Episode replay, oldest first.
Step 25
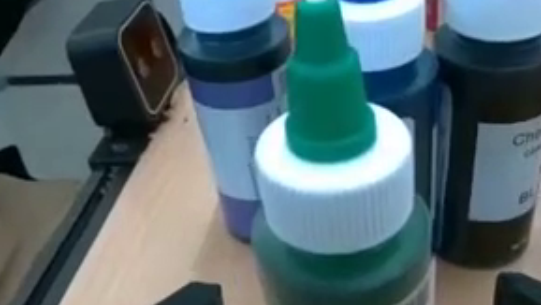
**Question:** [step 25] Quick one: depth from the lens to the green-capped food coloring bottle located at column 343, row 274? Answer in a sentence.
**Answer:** The depth is 10.4 cm.

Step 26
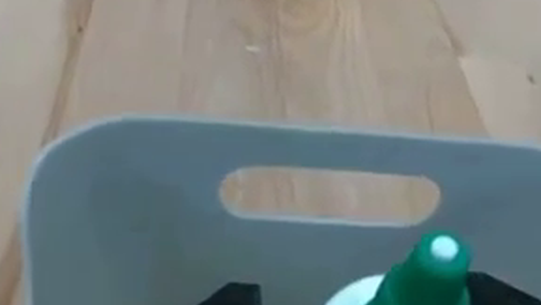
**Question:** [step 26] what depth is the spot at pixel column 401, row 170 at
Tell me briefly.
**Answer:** Roughly 15.3 cm from the viewpoint.

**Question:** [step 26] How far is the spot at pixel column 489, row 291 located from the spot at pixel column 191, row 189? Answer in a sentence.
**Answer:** I get 8.2 cm.

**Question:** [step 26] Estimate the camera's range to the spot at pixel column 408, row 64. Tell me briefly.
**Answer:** 31.0 cm from the camera.

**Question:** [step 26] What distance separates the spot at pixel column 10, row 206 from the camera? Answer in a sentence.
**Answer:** I'd say 22.1 cm.

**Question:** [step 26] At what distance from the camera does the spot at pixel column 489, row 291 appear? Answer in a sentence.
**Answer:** It's roughly 9.4 cm from the lens.

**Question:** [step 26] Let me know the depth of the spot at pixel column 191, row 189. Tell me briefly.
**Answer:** Approximately 15.3 cm.

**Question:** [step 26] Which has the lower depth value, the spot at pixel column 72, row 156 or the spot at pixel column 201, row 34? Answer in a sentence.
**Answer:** The spot at pixel column 72, row 156 is closest.

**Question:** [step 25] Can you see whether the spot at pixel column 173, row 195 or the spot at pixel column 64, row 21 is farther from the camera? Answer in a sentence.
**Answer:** It's the spot at pixel column 64, row 21.

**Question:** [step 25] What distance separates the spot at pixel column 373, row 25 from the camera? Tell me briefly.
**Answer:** Maybe 14.3 cm.

